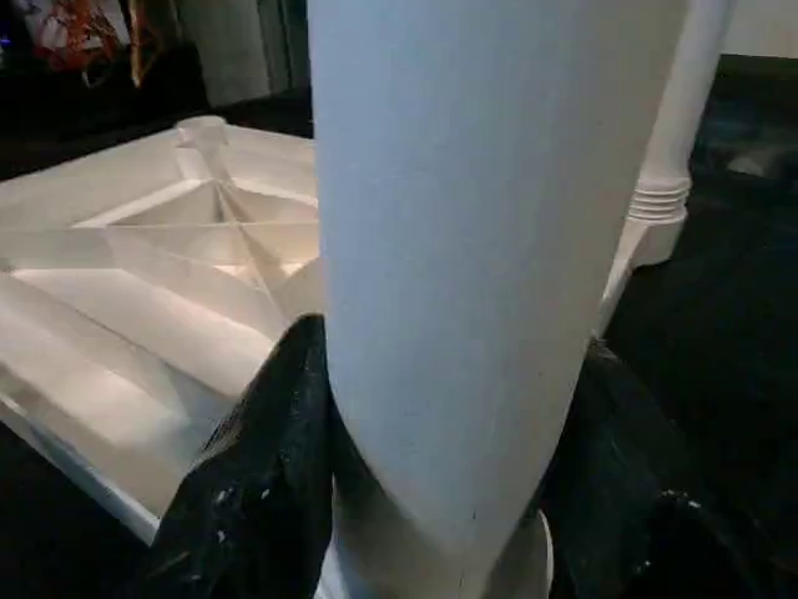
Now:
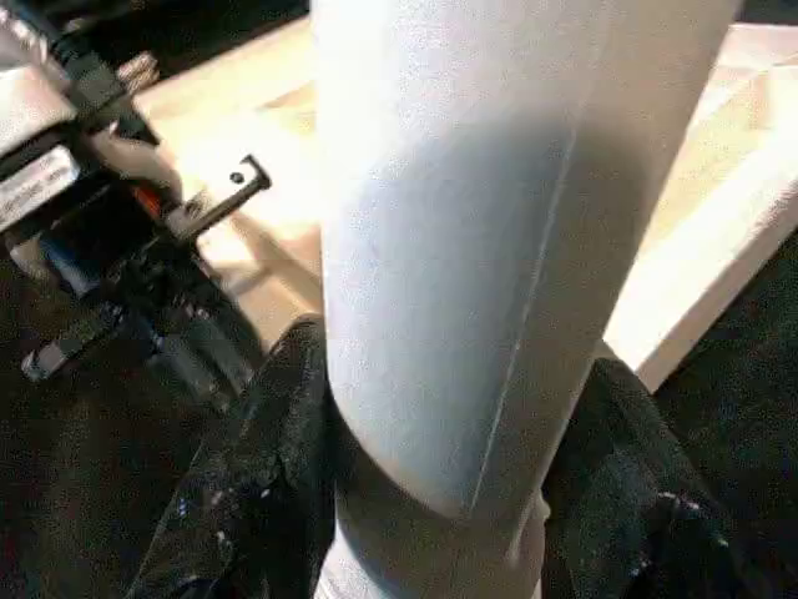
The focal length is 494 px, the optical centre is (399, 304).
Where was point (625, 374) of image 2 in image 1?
on the gripper
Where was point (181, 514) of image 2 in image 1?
on the gripper
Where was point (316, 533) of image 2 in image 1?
on the gripper
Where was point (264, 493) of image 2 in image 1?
on the gripper
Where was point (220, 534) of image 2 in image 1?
on the gripper
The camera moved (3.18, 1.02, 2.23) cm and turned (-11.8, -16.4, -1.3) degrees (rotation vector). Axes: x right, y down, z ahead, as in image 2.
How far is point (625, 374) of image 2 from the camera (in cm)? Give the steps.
In image 1: it moves with the camera, so can't triangulate
Depth by eye ≈ 7.2 cm
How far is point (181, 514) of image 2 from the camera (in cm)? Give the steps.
In image 1: it moves with the camera, so can't triangulate
Depth by eye ≈ 5.2 cm
